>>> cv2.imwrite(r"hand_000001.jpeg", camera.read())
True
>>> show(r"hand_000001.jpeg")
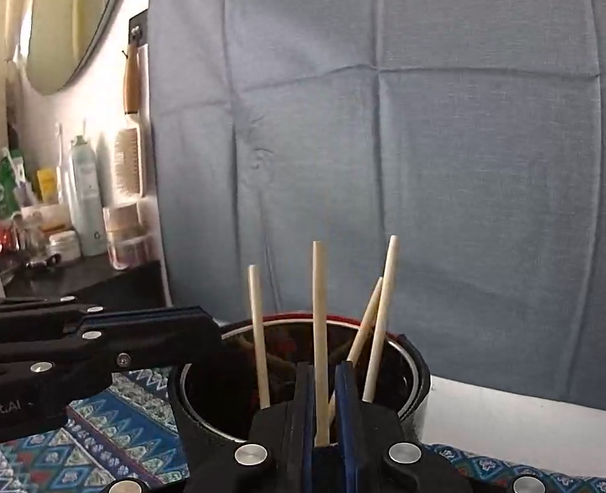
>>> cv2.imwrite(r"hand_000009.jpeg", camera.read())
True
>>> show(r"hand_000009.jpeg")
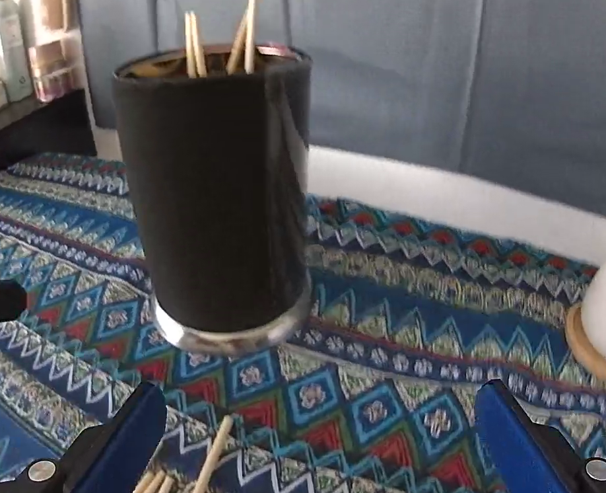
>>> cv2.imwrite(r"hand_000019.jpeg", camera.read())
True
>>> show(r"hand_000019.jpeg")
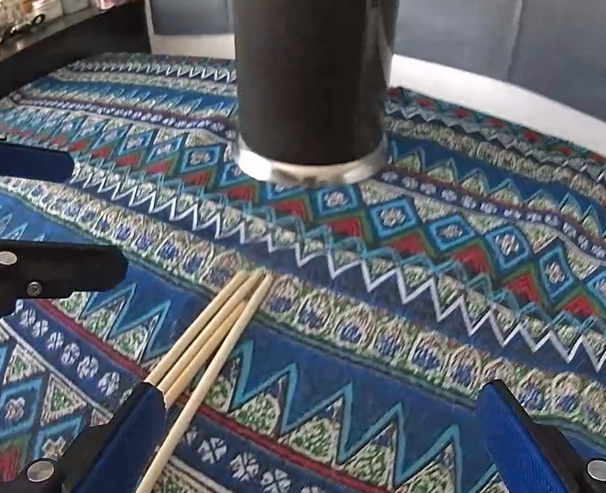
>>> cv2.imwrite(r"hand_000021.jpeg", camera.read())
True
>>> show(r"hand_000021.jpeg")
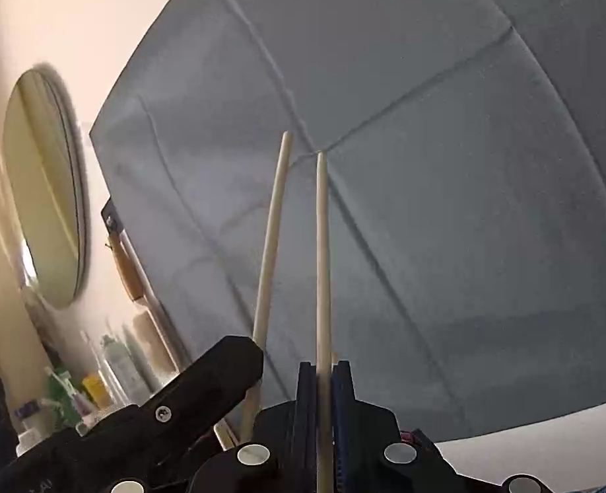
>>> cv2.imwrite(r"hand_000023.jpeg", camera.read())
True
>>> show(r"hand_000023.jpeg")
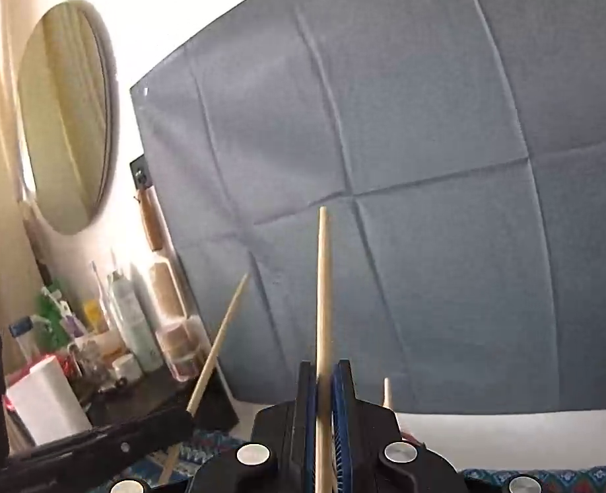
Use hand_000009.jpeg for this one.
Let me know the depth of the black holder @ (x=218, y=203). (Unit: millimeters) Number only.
193
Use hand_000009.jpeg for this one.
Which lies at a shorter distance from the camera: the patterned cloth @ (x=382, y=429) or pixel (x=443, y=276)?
patterned cloth @ (x=382, y=429)
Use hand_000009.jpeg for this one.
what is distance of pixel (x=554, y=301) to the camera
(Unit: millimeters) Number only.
277
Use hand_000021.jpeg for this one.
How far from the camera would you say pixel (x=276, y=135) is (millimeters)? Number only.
394
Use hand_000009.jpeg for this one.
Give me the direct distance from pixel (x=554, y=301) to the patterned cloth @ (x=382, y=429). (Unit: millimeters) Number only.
185
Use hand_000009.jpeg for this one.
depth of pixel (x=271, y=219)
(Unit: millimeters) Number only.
211
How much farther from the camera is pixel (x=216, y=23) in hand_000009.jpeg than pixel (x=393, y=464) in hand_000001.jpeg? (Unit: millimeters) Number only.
366
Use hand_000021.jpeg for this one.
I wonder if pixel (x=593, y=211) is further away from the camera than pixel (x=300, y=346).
no
